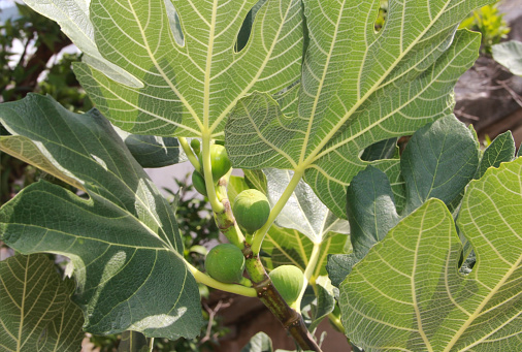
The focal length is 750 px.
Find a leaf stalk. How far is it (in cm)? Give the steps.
Position in the image: (276, 211)
Endpoints: (252, 251), (301, 169)
Span in pixels = √((301 - 252)² + (251 - 169)²) = 96 px
Real span ≈ 7.6 cm
Distance = focal length × real span / span in pixels = 750 × 7.6 / 96 = 59.4 cm
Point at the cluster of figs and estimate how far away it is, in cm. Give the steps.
Position in the image: (249, 222)
Endpoints: (197, 139), (292, 307)
Span in pixels = √((292 - 197)² + (307 - 139)²) = 193 px
Real span ≈ 14.7 cm
Distance = focal length × real span / span in pixels = 750 × 14.7 / 193 = 57.1 cm
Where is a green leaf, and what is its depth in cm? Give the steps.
Position in the image: (424, 180)
Endpoints: (327, 266), (469, 130)
Span in pixels = √((469 - 327)² + (266 - 130)²) = 197 px
Real span ≈ 14.7 cm
Distance = focal length × real span / span in pixels = 750 × 14.7 / 197 = 56.0 cm
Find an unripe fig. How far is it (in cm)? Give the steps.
Position in the image: (251, 210)
Endpoints: (250, 189), (252, 232)
Span in pixels = √((252 - 250)² + (232 - 189)²) = 43 px
Real span ≈ 3.3 cm
Distance = focal length × real span / span in pixels = 750 × 3.3 / 43 = 57.6 cm
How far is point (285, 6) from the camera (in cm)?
52.4
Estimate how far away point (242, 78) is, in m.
0.562
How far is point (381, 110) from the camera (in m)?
0.580
